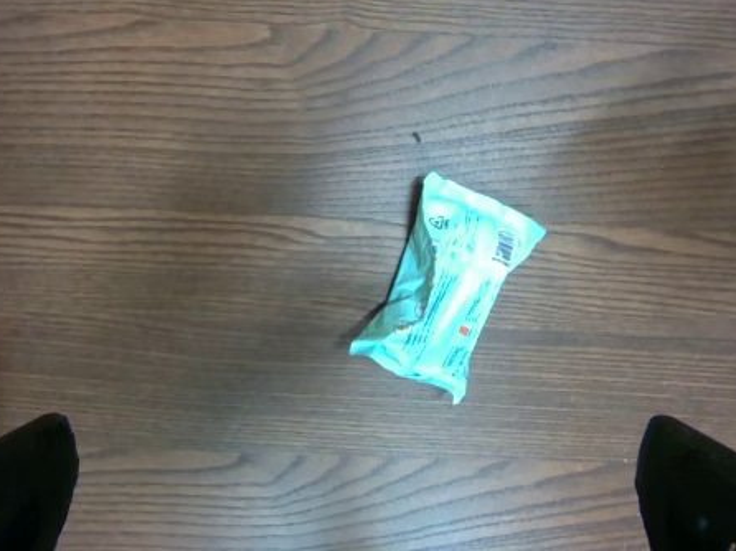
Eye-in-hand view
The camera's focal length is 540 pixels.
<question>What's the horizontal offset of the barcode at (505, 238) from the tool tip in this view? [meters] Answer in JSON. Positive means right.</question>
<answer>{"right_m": 0.096}</answer>
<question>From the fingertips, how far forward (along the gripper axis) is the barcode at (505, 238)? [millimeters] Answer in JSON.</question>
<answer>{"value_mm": 230}</answer>
